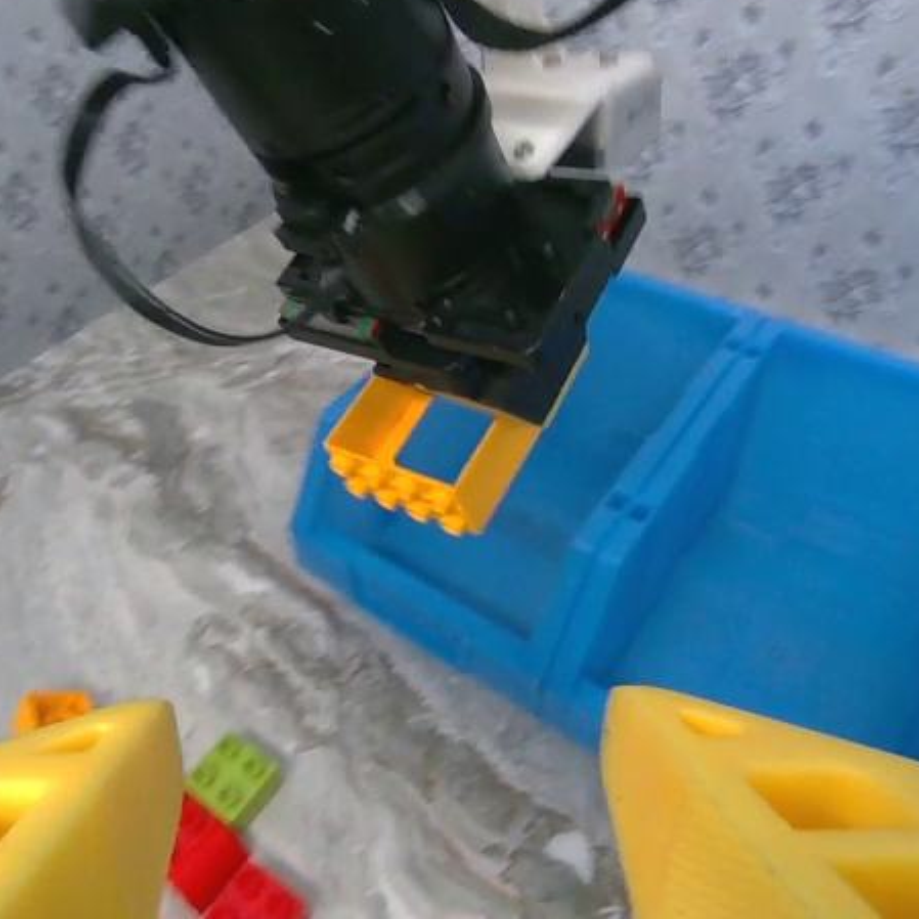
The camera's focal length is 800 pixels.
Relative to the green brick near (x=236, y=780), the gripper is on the right.
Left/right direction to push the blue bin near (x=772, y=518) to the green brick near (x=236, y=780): left.
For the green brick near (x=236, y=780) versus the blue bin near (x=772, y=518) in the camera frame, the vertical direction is down.
